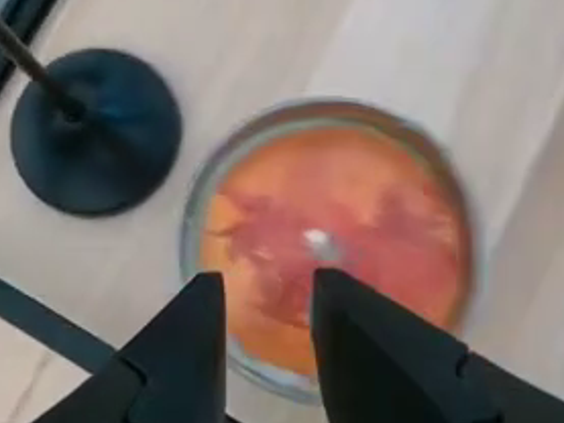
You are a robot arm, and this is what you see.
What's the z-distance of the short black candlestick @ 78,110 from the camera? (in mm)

228 mm

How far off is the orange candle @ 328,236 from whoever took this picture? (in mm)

174 mm

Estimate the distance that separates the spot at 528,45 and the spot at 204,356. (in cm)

23 cm

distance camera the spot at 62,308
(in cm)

25 cm

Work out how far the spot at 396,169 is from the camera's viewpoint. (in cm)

18 cm

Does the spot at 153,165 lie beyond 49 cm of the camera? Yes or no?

No

